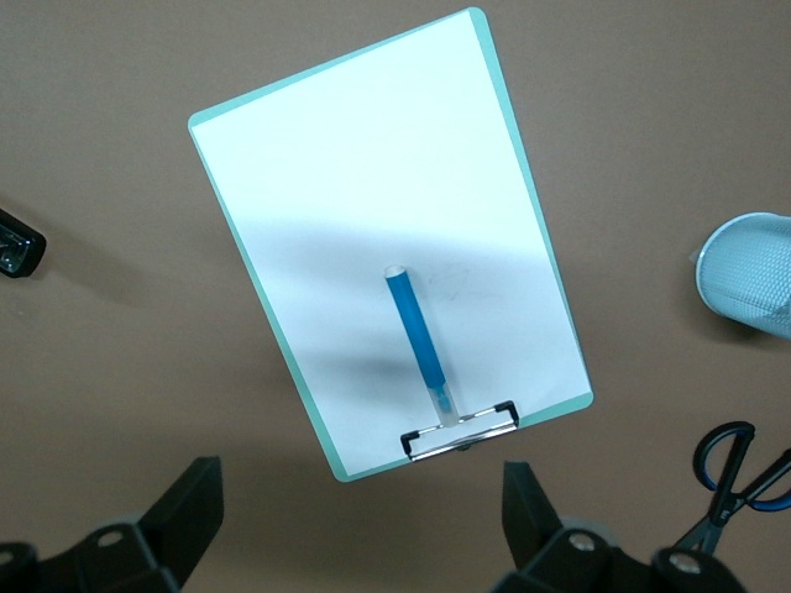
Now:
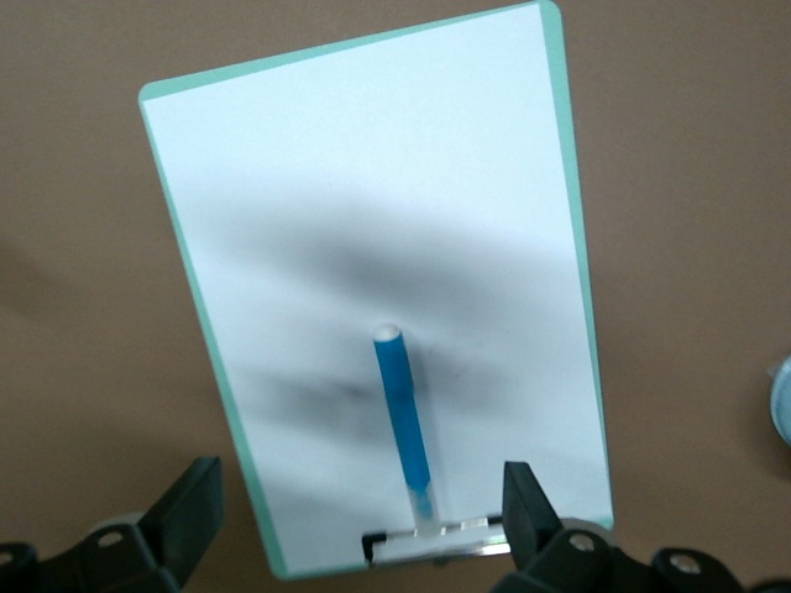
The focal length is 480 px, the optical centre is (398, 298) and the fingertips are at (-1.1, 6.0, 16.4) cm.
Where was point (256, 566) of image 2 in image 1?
[324, 475]
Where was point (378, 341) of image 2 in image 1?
[390, 277]
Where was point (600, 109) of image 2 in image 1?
[527, 82]
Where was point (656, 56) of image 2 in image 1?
[561, 35]
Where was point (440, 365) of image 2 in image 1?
[439, 291]
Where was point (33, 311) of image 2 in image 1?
[129, 299]
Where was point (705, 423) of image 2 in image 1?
[649, 305]
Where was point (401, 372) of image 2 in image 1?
[410, 299]
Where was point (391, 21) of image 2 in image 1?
[362, 40]
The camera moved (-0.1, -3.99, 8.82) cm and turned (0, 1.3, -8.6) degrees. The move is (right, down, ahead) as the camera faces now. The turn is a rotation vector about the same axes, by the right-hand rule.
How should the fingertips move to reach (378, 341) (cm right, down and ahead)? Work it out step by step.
Same point in image 1: (390, 277)
Lens distortion: small
Without the rotation = (390, 277) rotated by (0, -1.3, 8.6) degrees = (382, 275)
Disparity in y = 275 - 341 = -66 px
Pixels from centre = 275 - 298 = -23 px
Depth = (focal length * move down - pixels from centre * move ahead) / disparity = (480 * (-3.99) - (-23) * 8.82) / (-66) = (-1915.2 - (-202.86)) / (-66) = -1712.34 / (-66) = 25.9 cm
Right of the camera = (x - centre x) * depth / focal length = (378 - 398) * 25.9 / 480 = -1.1 cm
Down from the camera = (y - centre y) * depth / focal length = (341 - 298) * 25.9 / 480 = 2.3 cm
From the fingertips = (right, down, depth) - fingertips = (-1.1, 2.3, 25.9) - (-1.1, 6.0, 16.4) = (0.0, -3.7, 9.5) cm
Between the fingers? no
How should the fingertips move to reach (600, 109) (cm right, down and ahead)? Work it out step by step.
Same point in image 1: (527, 82)
Lens distortion: small
Without the rotation = (527, 82) rotated by (0, -1.3, 8.6) degrees = (546, 104)
Disparity in x = 546 - 600 = -54 px
Pixels from centre = 546 - 398 = 148 px
Depth = (focal length * move right - pixels from centre * move ahead) / disparity = (480 * (-0.1) - 148 * 8.82) / (-54) = (-48 - 1305.36) / (-54) = -1353.36 / (-54) = 25.1 cm
Right of the camera ≈ 10.7 cm
Down from the camera ≈ -10.1 cm
From the fingertips = (right, down, depth) - fingertips = (10.7, -10.1, 25.1) - (-1.1, 6.0, 16.4) = (11.8, -16.1, 8.7) cm
Between the fingers? no
